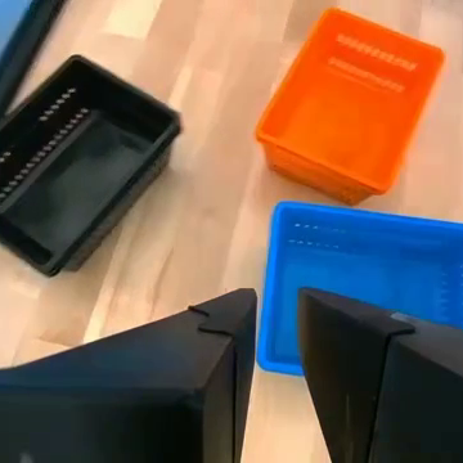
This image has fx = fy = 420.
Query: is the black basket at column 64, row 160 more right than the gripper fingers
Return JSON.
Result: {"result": false}
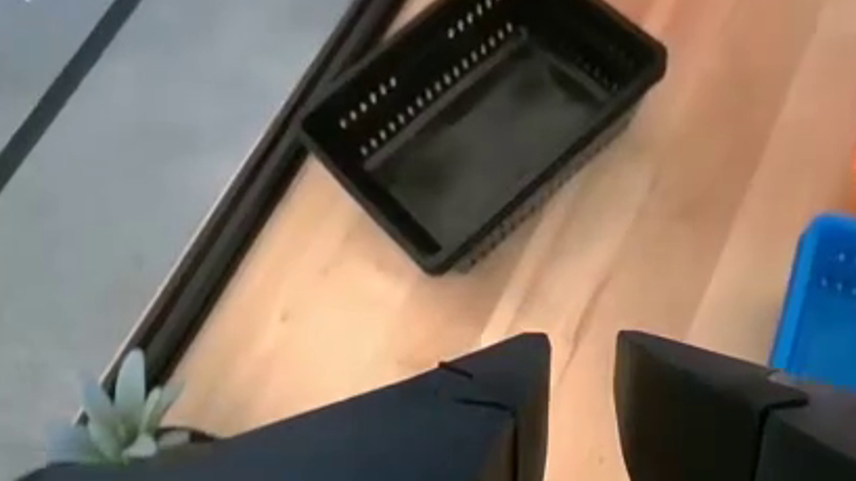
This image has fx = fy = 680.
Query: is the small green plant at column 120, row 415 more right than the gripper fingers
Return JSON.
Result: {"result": false}
